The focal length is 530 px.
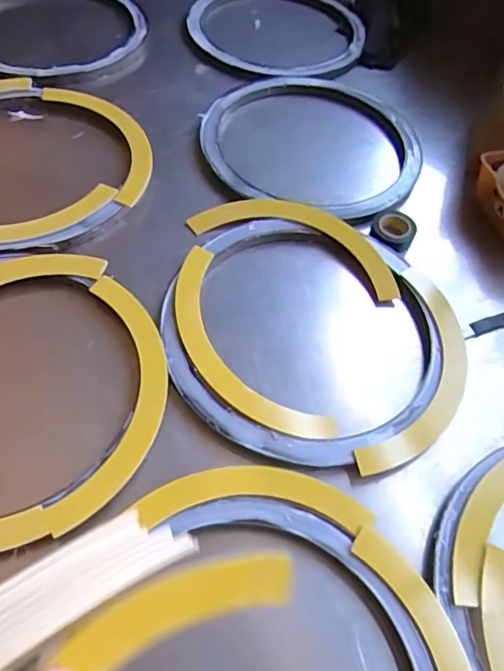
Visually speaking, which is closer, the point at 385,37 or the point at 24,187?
the point at 24,187

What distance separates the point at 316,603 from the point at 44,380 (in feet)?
1.173

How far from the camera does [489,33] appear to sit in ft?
2.870

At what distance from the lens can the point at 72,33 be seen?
100.8cm

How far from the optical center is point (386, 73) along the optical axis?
0.967m

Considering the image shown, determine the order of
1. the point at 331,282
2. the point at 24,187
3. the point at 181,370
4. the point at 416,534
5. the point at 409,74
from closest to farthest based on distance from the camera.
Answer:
1. the point at 416,534
2. the point at 181,370
3. the point at 331,282
4. the point at 24,187
5. the point at 409,74

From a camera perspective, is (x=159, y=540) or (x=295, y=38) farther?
(x=295, y=38)

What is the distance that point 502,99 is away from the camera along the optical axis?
736mm

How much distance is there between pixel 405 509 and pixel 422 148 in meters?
0.587

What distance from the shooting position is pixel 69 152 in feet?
2.554

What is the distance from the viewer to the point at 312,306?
655 mm

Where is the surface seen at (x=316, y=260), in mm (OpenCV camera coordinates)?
(84, -98, 689)

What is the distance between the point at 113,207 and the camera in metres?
0.697

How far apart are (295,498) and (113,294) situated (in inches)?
12.05

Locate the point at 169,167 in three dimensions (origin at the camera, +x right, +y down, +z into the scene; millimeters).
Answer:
(-119, -243, 762)

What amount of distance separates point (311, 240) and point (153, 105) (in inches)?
14.59

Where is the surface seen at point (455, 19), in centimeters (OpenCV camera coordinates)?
(35.3, -54.9, 91.2)

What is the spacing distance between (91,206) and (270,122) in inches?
13.49

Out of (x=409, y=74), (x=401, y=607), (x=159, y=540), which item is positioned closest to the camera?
(x=159, y=540)

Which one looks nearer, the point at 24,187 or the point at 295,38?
the point at 24,187

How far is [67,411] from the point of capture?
21.64 inches

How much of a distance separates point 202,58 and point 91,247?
481 mm

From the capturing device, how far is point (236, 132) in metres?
0.831
